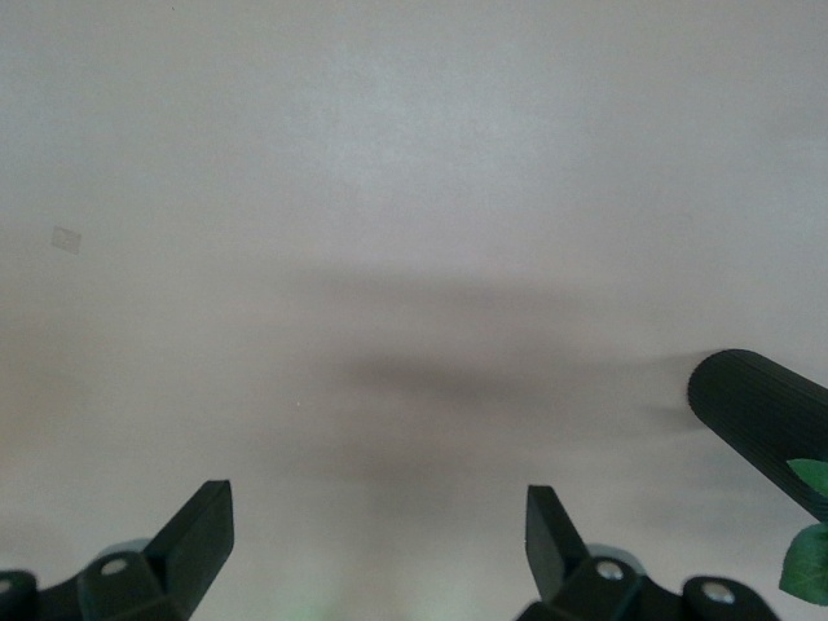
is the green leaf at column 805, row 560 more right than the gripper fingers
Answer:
yes
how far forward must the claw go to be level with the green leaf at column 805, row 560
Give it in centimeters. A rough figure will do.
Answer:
14 cm
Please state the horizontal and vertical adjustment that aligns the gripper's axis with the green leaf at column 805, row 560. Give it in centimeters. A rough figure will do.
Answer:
right by 26 cm, down by 12 cm
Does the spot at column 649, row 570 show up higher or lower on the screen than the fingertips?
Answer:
lower
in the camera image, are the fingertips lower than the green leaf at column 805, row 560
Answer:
no
